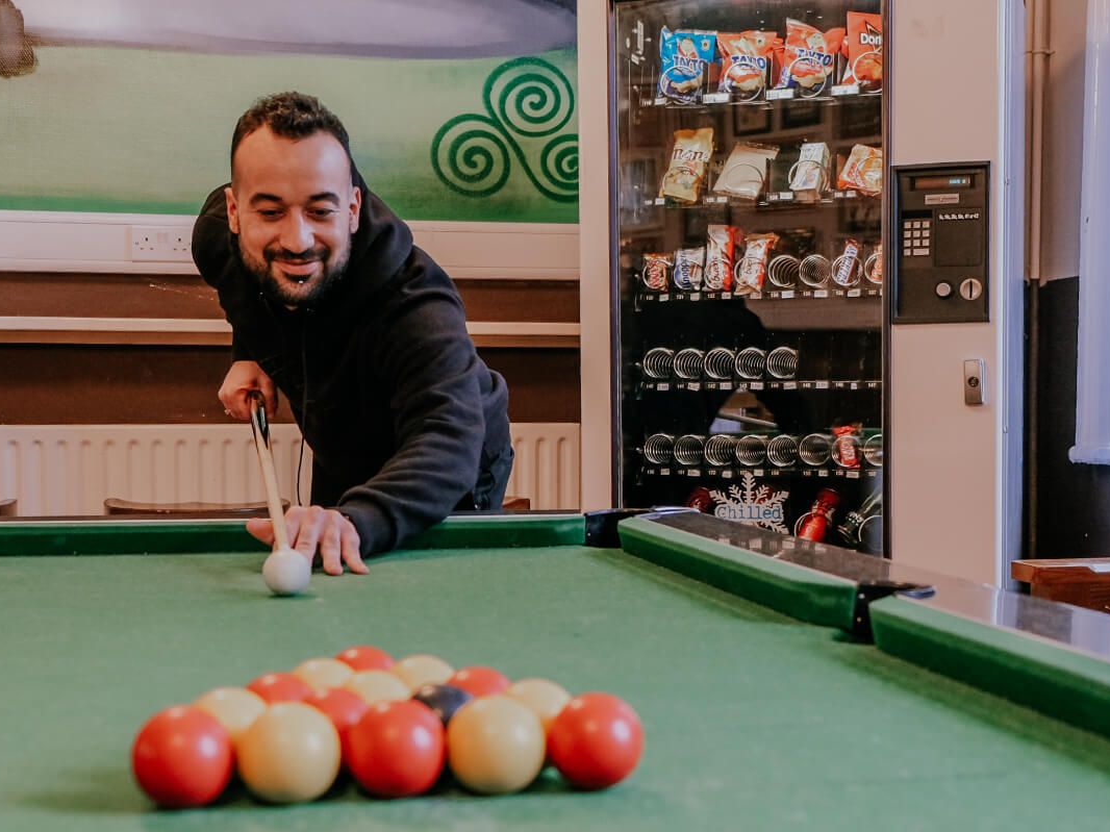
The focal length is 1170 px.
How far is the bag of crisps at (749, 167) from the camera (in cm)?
371.7
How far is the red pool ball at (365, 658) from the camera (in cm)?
103.7
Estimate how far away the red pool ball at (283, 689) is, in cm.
91.3
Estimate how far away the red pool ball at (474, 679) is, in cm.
92.6
